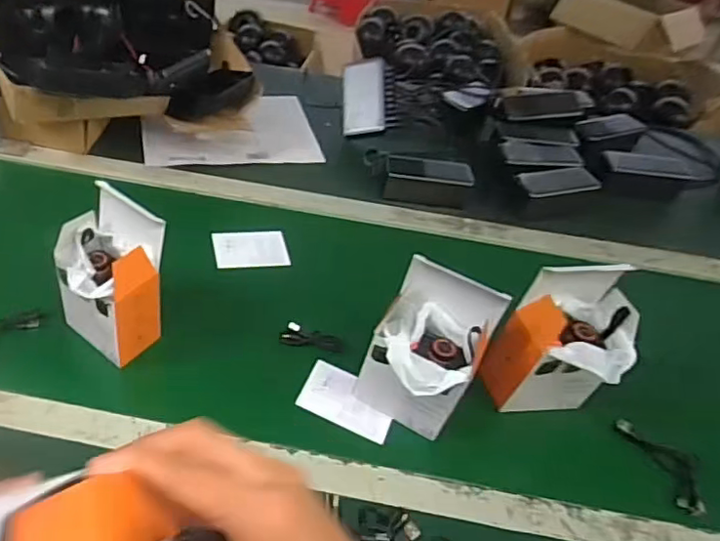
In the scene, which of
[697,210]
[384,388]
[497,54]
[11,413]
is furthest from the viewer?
[497,54]

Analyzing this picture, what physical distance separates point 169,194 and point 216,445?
0.58m

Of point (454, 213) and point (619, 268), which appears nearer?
point (619, 268)

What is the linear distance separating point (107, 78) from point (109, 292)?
372 millimetres

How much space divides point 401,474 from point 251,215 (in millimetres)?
395

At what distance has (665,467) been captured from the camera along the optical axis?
69.3 centimetres

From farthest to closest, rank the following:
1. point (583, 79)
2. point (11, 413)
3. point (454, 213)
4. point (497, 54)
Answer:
point (497, 54) > point (583, 79) > point (454, 213) > point (11, 413)

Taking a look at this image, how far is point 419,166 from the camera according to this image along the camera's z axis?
36.36 inches

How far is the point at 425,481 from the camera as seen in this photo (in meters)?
0.60

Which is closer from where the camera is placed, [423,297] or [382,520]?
[382,520]

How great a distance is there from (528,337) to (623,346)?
92 mm

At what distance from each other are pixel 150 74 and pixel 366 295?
42.9 cm

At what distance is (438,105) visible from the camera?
3.564ft

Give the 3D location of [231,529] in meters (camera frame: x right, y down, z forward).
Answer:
(-0.058, 0.116, 0.256)

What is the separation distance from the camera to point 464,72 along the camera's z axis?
193.7 cm

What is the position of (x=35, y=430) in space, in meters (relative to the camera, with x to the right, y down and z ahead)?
(-0.316, 0.157, 0.523)

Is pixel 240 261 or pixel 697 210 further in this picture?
pixel 697 210

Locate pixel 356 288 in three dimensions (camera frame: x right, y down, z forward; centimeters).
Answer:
(-1.0, 2.3, 75.9)

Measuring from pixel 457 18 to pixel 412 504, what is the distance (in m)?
1.88

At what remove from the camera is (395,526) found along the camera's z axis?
1.811ft

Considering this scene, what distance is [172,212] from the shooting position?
2.592 ft

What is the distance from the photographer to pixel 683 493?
67.0 cm

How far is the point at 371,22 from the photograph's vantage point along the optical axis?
203.9 centimetres
